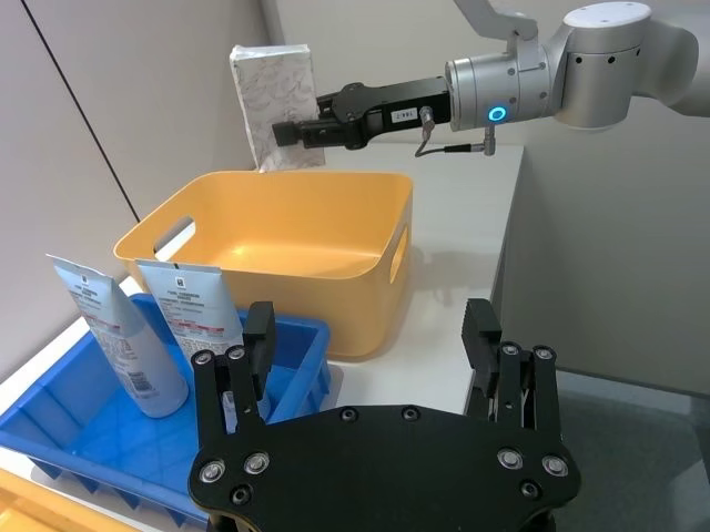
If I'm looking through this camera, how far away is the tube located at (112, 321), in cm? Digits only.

34

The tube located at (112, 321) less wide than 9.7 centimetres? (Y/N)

Y.

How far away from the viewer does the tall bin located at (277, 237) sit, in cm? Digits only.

59

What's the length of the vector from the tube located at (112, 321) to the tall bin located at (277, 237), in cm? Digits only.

28

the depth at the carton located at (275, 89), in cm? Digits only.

35

